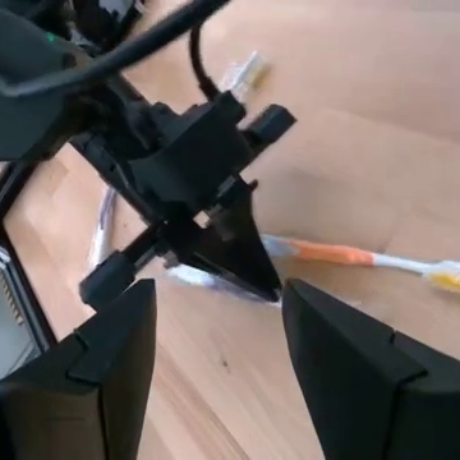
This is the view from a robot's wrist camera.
The toothbrush seen at (450, 275) is positioned to the gripper's right.
Along the gripper's pointing direction, the toothbrush seen at (450, 275) lies ahead of the fingertips by 10.6cm.
